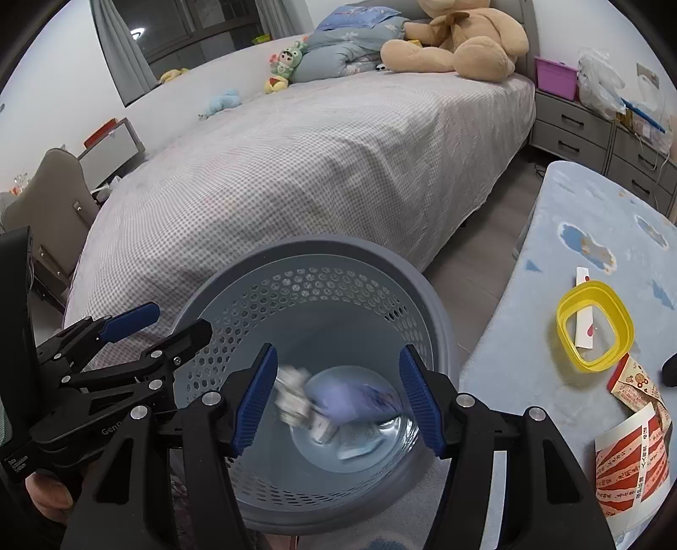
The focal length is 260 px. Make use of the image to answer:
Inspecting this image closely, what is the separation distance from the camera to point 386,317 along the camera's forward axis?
0.27 metres

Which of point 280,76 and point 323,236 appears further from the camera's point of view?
point 280,76

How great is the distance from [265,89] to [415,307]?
1.69 m

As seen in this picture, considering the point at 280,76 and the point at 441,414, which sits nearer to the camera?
the point at 441,414

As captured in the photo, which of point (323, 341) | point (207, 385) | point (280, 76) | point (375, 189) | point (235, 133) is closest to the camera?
point (207, 385)

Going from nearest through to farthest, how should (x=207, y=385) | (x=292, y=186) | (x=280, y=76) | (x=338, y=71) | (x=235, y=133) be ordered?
(x=207, y=385)
(x=292, y=186)
(x=235, y=133)
(x=338, y=71)
(x=280, y=76)

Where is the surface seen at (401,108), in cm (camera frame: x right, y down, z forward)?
(11.7, -32.8, 39.7)

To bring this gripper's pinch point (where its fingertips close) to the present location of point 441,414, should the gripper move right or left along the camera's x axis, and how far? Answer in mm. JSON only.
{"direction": "right", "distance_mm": 31}

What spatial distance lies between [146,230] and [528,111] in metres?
1.39

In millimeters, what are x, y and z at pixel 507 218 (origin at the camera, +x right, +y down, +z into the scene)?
(644, -249, 823)

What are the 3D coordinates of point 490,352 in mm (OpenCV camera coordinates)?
(111, 51, 164)

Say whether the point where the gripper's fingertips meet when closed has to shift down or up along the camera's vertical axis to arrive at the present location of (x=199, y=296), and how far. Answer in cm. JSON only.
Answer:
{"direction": "up", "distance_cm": 2.3}

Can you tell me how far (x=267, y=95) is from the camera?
110.5cm

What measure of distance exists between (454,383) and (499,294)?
0.64m

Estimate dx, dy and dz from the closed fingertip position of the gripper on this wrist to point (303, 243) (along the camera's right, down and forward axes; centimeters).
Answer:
(-3.8, -7.8, 13.2)

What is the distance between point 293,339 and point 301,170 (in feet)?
0.76

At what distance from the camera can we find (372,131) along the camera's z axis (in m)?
0.36

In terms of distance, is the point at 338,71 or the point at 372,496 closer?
the point at 372,496

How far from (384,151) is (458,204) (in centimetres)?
35.3

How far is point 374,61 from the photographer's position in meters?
1.04

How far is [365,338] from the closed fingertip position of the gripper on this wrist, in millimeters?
196

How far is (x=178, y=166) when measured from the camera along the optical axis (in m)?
0.48

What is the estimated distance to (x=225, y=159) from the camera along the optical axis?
14.73 inches

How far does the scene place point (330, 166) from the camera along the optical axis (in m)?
0.34

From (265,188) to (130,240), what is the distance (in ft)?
0.71

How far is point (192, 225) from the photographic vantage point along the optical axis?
10.73 inches

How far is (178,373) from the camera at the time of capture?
0.708 feet
